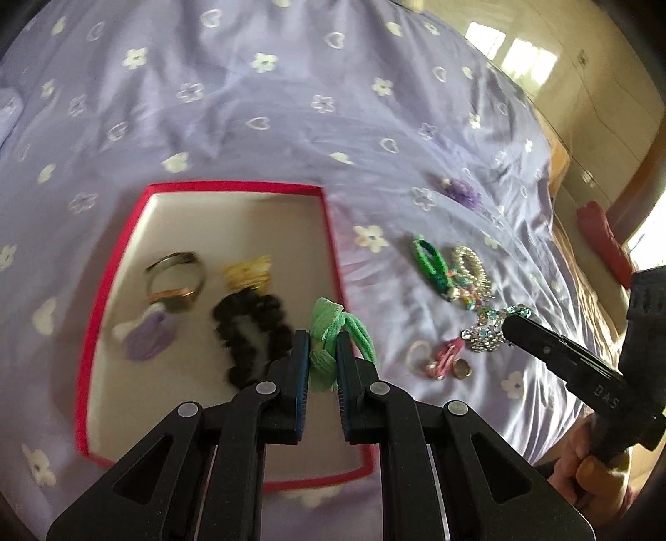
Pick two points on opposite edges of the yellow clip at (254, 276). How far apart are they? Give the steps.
Actual size ≈ 3.8 cm
Edges: (227, 283), (270, 273)
Size in pixels = √((270 - 227)² + (283 - 273)²) = 44 px
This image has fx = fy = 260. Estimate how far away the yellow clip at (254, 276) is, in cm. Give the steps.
Depth = focal length × actual size / size in pixels = 260 × 3.8 / 44 = 22.5 cm
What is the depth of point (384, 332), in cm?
23.2
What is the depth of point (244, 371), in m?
0.166
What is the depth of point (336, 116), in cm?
41.7
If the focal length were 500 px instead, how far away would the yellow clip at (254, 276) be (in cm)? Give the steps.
Depth = focal length × actual size / size in pixels = 500 × 3.8 / 44 = 43.2 cm
